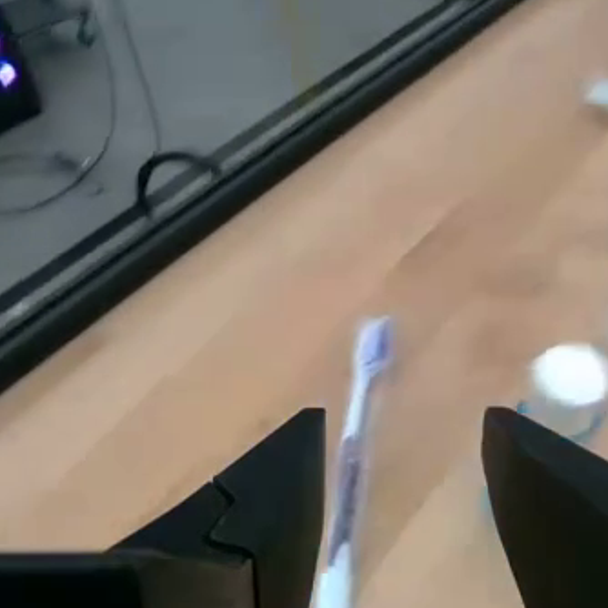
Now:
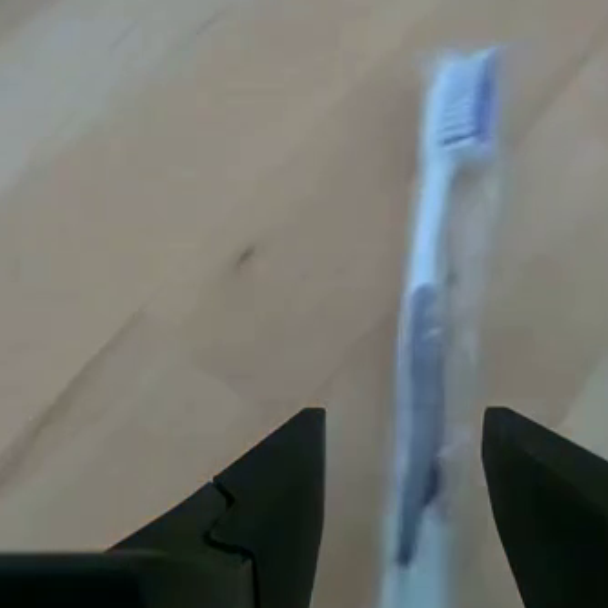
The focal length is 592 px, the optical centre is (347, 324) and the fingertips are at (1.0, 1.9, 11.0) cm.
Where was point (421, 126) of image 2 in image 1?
[353, 356]
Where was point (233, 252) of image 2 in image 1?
[255, 420]
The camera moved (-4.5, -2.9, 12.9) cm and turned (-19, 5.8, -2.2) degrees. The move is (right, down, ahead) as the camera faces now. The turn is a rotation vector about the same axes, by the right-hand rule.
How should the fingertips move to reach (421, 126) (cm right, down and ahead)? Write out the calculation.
In image 1: (353, 356)
Lens distortion: small
With the camera's turn undone = (353, 356) rotated by (19, -5.8, 2.2) degrees = (294, 154)
Shift in x = 294 - 421 = -127 px
Pixels from centre = 294 - 347 = -53 px
Depth = (focal length · move right - pixels from centre · move ahead) / shift = (592 · (-4.5) - (-53) · 12.9) / (-127) = (-2664 - (-683.7)) / (-127) = -1980.3 / (-127) = 15.6 cm
Right of the camera = (x - centre x) · depth / focal length = (421 - 347) · 15.6 / 592 = 1.9 cm
Down from the camera = (y - centre y) · depth / focal length = (126 - 324) · 15.6 / 592 = -5.2 cm
From the fingertips = (right, down, depth) - fingertips = (1.9, -5.2, 15.6) - (1.0, 1.9, 11.0) = (0.9, -7.1, 4.6) cm
Is that point where the fingertips would close? no
